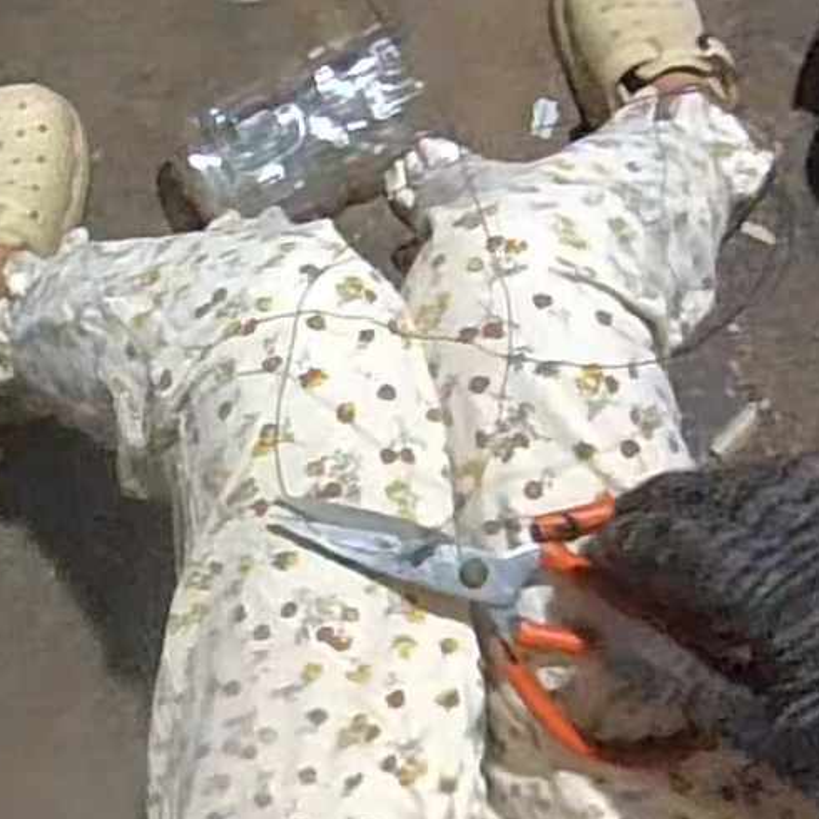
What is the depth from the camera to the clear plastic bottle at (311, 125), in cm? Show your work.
Opposite edges: (189, 208), (421, 83)
Actual span across the line of sight ≈ 20.3 cm
Span in the image = sqrt((421 - 189)^2 + (208 - 83)^2) = 264 px
Focal length ≈ 1090 px
Distance = focal length * actual span / span in the image = 1090 * 20.3 / 264 = 83.8 cm
